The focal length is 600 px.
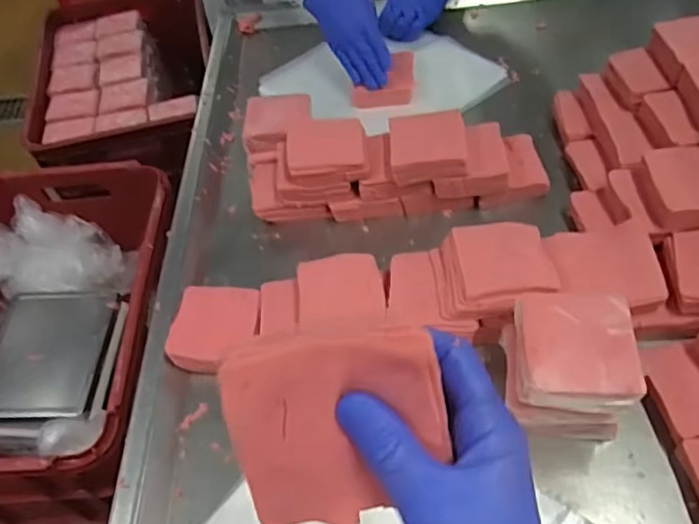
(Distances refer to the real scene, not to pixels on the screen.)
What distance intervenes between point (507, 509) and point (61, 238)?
1.01m

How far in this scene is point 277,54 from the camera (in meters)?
1.06

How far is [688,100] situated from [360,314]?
1.499 ft

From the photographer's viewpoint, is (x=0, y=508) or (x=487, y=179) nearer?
(x=487, y=179)

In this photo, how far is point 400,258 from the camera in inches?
25.86

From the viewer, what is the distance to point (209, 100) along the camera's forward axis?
0.95 meters

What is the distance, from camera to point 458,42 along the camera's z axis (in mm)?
980

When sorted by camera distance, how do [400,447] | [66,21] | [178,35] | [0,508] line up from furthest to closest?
[178,35], [66,21], [0,508], [400,447]

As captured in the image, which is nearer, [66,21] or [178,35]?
[66,21]

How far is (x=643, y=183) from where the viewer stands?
66.2cm

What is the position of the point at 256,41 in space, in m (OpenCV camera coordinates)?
(-0.167, -0.396, 1.080)

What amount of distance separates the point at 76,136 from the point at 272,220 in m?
0.57

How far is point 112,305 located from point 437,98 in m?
0.60

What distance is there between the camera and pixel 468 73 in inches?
36.66

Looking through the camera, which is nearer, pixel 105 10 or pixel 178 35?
pixel 105 10

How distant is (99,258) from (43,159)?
0.22 meters

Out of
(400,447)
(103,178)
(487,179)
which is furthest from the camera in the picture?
(103,178)

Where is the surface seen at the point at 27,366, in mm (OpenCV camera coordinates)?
(-491, 160, 916)

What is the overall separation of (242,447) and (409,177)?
0.51m

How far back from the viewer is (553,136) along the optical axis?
842 mm

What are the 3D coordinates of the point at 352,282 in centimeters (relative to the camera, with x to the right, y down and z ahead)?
(0.3, 2.2, 64.5)

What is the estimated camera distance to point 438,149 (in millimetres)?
713

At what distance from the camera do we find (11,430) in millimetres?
923
